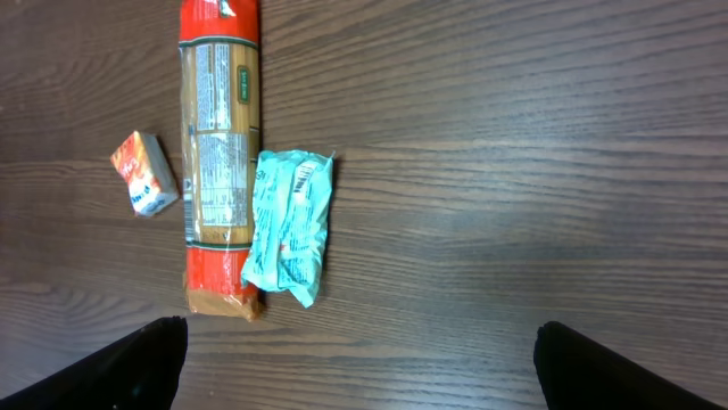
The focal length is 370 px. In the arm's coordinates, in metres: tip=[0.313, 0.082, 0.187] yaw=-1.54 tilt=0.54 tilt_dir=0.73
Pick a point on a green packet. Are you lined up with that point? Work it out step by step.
Green packet: at (291, 191)
Where the gripper would land: (456, 245)
Error right in the picture ≈ -0.131 m
Error up in the picture ≈ 0.040 m
Picture right, in the arm's axes = (cos(yaw), sin(yaw)) = (cos(-1.54), sin(-1.54)) = (0.031, -1.000)
Picture up, in the arm's axes = (-sin(yaw), cos(yaw)) = (1.000, 0.031)
Move = error right × picture right + error up × picture up = -0.131 × (0.031, -1.000) + 0.040 × (1.000, 0.031) = (0.036, 0.132) m
New position = tip + move = (0.313, 0.082) + (0.036, 0.132) = (0.349, 0.214) m
Distance to move = √(0.036² + 0.132²) = 0.137 m
Lined up (within 0.02 m)? 0.137 ≥ 0.02, so no
